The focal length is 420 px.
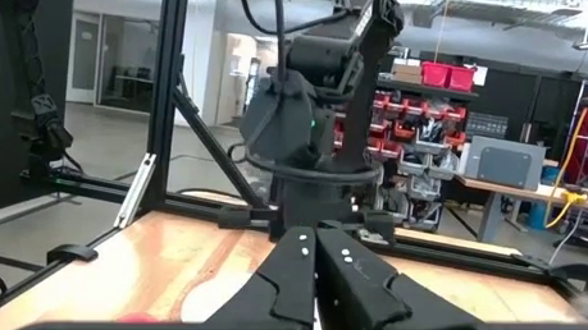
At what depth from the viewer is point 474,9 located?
175.94 inches

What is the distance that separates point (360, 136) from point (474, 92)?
5.657ft

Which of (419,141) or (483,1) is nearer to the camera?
(419,141)

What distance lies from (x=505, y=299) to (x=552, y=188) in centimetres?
183.0

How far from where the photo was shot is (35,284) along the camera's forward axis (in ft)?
1.508

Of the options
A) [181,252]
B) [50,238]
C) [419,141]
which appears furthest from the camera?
[50,238]

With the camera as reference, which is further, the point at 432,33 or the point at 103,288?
the point at 432,33

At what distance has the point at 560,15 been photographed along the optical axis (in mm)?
4364

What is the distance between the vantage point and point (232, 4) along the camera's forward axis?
15.309 feet

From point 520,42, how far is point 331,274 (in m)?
5.164

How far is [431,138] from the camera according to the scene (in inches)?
86.46

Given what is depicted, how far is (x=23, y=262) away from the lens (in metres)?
2.115

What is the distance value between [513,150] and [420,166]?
0.471m

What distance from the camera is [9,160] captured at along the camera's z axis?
2654mm

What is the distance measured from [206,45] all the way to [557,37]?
12.298 feet

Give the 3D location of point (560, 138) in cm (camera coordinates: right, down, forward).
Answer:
(236.3, -23.4, 378.7)

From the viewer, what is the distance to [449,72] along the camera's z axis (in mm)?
2190

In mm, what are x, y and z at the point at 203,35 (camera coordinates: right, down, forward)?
(-1041, -1478, 4658)

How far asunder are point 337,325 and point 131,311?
0.428 m

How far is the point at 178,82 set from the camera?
2.409 feet

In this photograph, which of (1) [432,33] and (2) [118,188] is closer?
(2) [118,188]

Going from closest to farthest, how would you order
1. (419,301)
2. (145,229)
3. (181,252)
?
(419,301)
(181,252)
(145,229)

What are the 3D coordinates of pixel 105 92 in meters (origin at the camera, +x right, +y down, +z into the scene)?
(-2.158, -0.827, 4.616)
